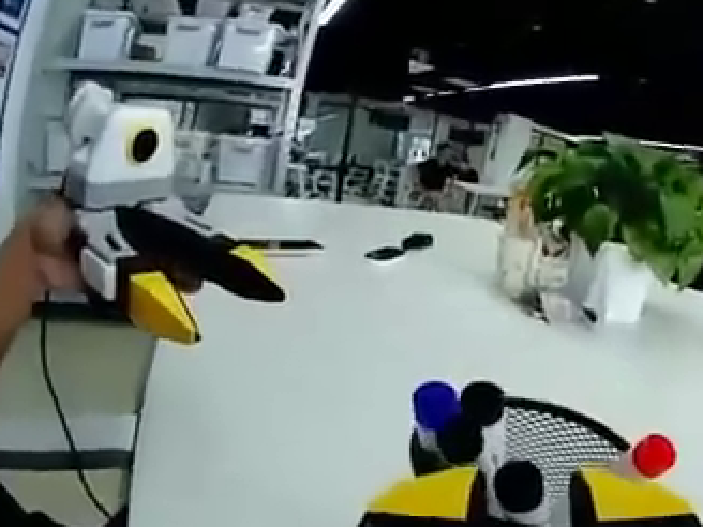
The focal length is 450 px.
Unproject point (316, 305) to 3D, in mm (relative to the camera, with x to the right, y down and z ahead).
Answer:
(-47, 53, 592)

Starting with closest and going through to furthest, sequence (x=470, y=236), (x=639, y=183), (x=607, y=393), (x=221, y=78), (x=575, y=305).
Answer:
(x=607, y=393), (x=639, y=183), (x=575, y=305), (x=470, y=236), (x=221, y=78)

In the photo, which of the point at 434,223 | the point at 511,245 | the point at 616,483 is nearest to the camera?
the point at 616,483

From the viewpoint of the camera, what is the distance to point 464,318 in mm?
605

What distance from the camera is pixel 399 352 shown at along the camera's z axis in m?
0.47

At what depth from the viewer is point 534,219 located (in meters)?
0.74

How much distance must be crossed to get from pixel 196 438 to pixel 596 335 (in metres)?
0.54

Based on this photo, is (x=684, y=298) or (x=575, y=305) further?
(x=684, y=298)

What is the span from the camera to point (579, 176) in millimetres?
610

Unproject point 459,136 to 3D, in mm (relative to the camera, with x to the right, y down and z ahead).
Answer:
(1396, -1729, 5818)

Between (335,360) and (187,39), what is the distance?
221.7cm

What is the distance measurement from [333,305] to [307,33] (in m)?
1.89

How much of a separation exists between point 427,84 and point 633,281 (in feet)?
18.11

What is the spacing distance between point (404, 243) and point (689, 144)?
4.59 meters

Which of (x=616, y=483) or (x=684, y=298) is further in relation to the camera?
(x=684, y=298)

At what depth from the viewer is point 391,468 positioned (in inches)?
11.08

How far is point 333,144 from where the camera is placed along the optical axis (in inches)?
212.95

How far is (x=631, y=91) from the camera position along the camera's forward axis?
14.080 ft

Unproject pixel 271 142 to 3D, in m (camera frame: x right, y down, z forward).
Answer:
(-0.475, -0.650, 2.432)

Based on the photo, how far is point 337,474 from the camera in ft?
0.89

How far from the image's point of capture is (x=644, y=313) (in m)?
0.70

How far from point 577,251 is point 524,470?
2.143ft

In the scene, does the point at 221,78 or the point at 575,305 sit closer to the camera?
the point at 575,305
